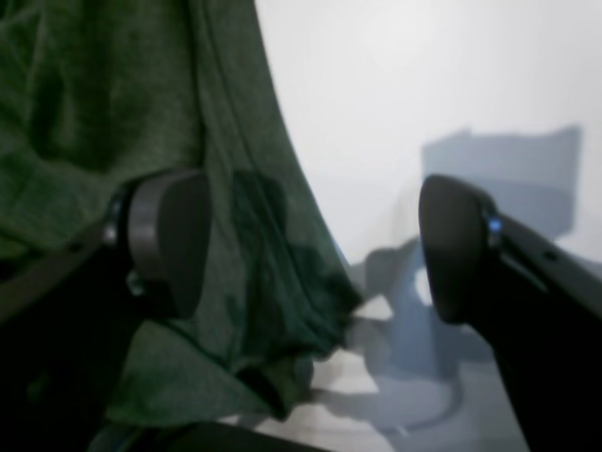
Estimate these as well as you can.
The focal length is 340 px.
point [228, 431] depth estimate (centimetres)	20.0
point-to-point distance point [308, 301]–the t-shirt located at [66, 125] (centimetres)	11.2
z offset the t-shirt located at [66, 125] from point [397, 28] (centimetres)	2.7
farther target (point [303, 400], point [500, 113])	point [303, 400]
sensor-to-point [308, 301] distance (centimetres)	14.0
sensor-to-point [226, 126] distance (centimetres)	13.2
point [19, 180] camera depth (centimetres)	14.0
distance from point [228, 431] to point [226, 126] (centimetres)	17.2
